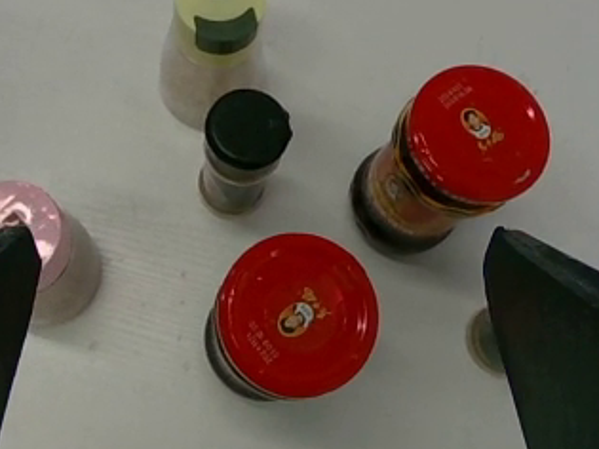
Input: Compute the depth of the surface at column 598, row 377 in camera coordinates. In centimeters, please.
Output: About 10.3 cm.
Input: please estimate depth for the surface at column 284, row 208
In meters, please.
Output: About 0.452 m.
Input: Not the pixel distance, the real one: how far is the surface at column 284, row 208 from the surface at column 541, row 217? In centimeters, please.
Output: About 16.2 cm.
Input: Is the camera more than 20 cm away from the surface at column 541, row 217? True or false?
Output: True.
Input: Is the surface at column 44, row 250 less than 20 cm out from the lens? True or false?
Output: False.
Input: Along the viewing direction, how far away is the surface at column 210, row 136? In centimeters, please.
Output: About 34.9 cm.
